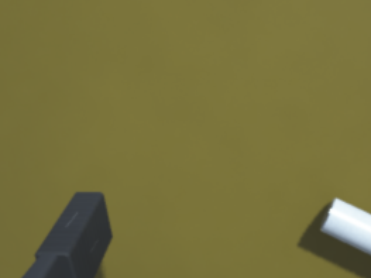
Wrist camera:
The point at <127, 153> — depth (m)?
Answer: about 0.150 m
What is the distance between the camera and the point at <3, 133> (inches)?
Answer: about 6.7 in
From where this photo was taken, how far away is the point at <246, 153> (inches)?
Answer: about 5.2 in
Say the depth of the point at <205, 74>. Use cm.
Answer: about 12.8 cm
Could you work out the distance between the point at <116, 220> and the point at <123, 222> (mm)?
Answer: about 3 mm
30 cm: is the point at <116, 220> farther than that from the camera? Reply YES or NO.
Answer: NO
